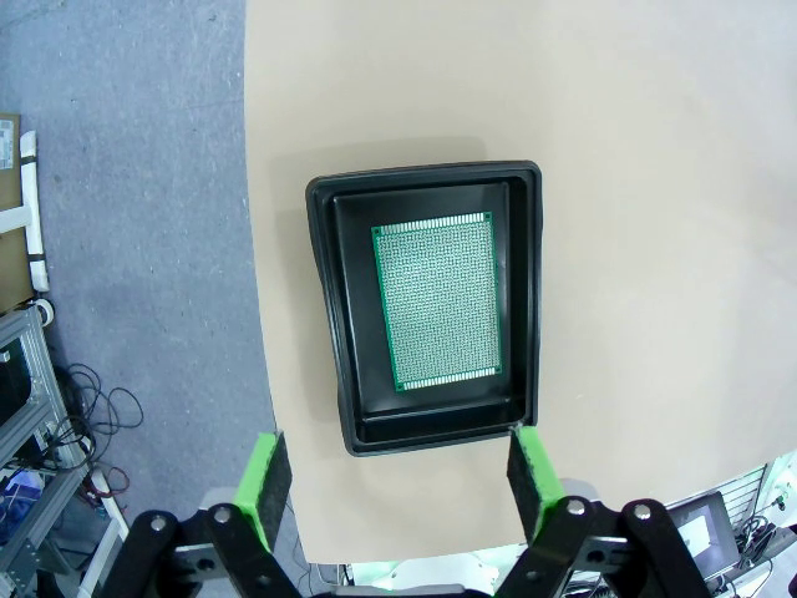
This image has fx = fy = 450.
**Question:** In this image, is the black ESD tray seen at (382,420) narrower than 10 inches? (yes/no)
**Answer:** yes

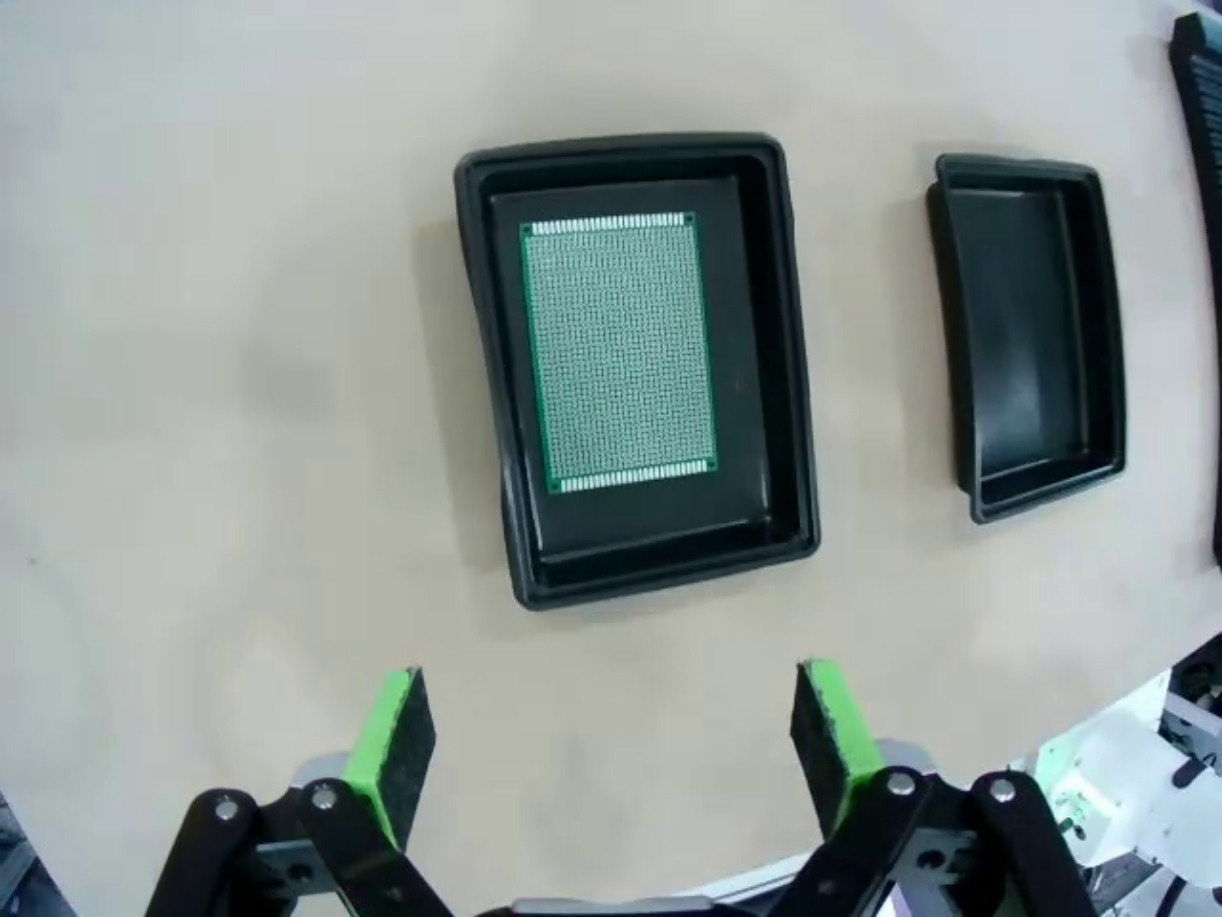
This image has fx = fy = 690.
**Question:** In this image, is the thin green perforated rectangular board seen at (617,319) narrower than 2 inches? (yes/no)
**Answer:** no

